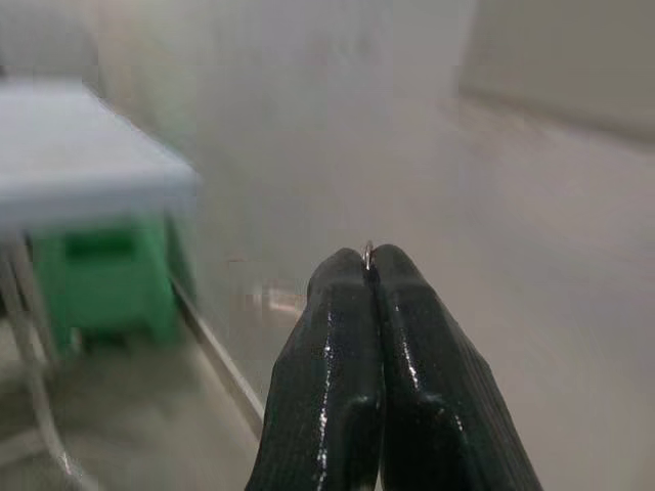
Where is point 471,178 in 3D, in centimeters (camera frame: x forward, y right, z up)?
(36.6, 12.7, 5.4)

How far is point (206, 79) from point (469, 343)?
892 mm

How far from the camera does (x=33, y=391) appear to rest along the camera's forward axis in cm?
78.9

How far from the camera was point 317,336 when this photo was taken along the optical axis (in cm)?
6.5

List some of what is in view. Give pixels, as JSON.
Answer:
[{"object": "thin metal key ring", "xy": [367, 253]}, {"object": "green box", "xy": [106, 276]}]

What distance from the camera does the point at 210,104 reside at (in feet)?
2.804

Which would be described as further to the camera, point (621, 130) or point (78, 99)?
point (78, 99)

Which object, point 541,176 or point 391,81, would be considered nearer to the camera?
point 541,176

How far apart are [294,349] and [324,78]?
1.632 ft

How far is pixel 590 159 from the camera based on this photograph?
28.4 centimetres

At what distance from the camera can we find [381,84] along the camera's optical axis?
43.4 centimetres

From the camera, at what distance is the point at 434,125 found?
0.387m

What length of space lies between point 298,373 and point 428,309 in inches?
0.95

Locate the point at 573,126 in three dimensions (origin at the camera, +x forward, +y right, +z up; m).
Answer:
(0.288, 0.172, 0.079)

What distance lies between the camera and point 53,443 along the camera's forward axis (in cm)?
79.9

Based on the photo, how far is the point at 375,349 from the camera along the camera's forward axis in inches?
2.54

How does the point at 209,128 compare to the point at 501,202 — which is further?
the point at 209,128

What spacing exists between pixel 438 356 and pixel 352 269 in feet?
0.089
